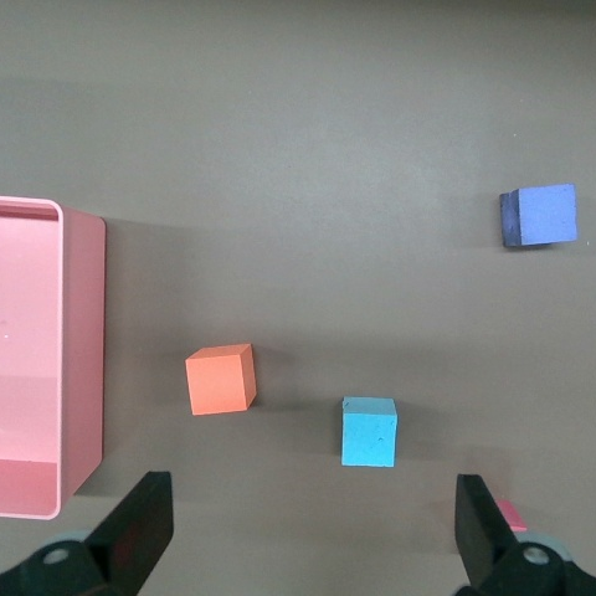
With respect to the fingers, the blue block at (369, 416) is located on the right.
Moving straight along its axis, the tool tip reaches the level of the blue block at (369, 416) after 34.8 centimeters.
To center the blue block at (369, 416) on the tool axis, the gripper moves 3.4 centimeters to the right and 9.0 centimeters down.
